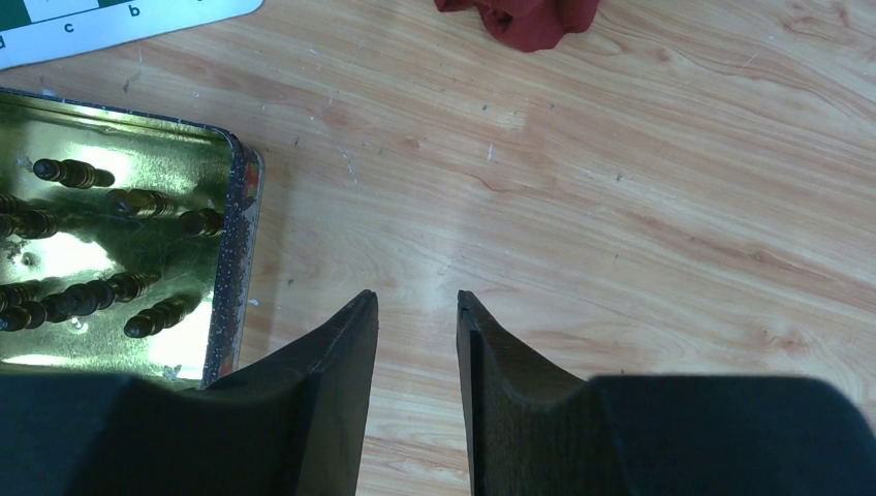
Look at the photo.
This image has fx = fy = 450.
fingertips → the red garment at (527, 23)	19.8 cm
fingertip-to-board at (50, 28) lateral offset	21.4 cm to the left
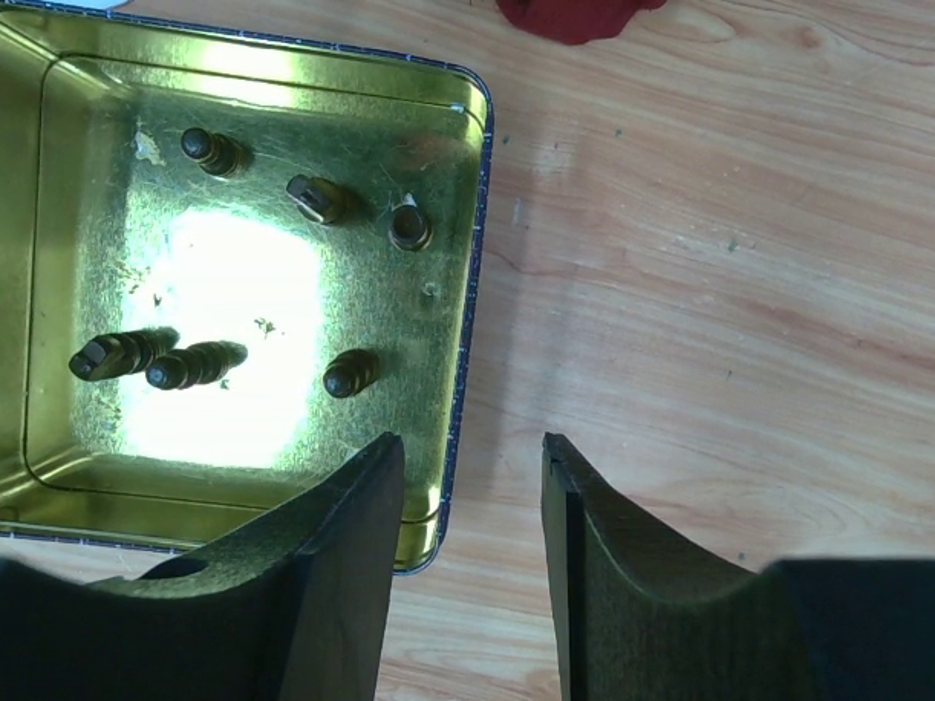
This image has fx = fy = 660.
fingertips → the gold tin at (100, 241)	19.6 cm
